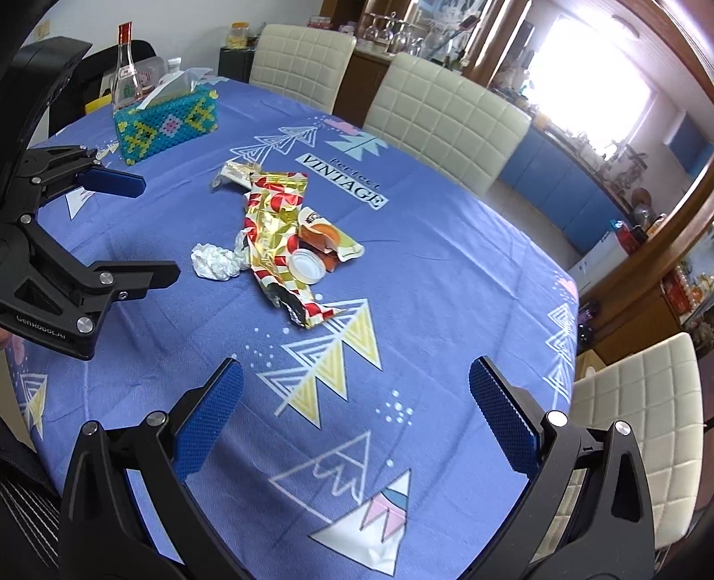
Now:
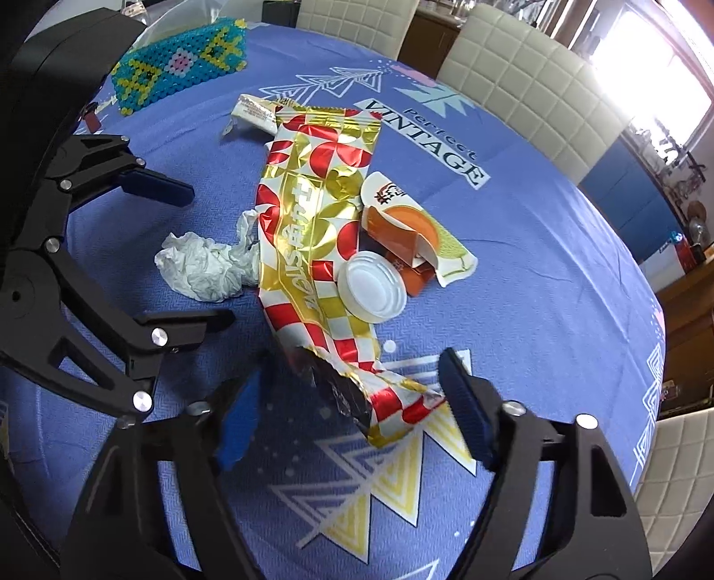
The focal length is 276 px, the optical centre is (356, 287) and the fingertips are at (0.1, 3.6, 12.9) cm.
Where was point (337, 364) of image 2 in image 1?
[289, 292]
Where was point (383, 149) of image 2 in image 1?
[312, 192]
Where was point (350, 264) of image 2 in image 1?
[294, 256]
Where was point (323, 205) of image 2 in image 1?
[279, 226]
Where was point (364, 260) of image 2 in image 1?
[301, 253]
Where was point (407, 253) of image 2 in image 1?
[323, 247]
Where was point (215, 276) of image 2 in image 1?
[226, 263]
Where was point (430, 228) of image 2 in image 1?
[334, 232]
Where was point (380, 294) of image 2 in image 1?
[311, 270]
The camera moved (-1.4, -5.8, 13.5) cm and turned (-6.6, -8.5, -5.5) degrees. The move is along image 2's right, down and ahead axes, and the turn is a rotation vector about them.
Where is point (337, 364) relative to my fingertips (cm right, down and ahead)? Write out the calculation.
Same point in image 1: (289, 292)
Lens distortion: small
Without the rotation = (289, 292) rotated by (6.6, 8.5, 5.5) degrees = (332, 256)
Parallax in y = 256 - 364 = -108 px
Pixels from centre = 256 - 287 = -31 px
Depth = (focal length * move down - pixels from centre * move ahead) / parallax = (276 * (-5.8) - (-31) * 13.5) / (-108) = (-1600.8 - (-418.5)) / (-108) = -1182.3 / (-108) = 10.9 cm
Right of the camera = (x - centre x) * depth / focal length = (337 - 356) * 10.9 / 276 = -0.8 cm
Down from the camera = (y - centre y) * depth / focal length = (364 - 287) * 10.9 / 276 = 3.0 cm
From the fingertips = (right, down, depth) - fingertips = (-0.8, 3.0, 10.9) - (0.1, 3.6, 12.9) = (-0.9, -0.6, -2.0) cm
Between the fingers? maybe
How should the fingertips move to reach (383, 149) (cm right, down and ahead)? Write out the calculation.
Same point in image 1: (312, 192)
Lens distortion: too large to triangulate
Estimated depth: about 22.9 cm
Right of the camera: about 2.5 cm
Down from the camera: about -12.6 cm
From the fingertips = (right, down, depth) - fingertips = (2.5, -12.6, 22.9) - (0.1, 3.6, 12.9) = (2.4, -16.2, 10.0) cm
Between the fingers? no
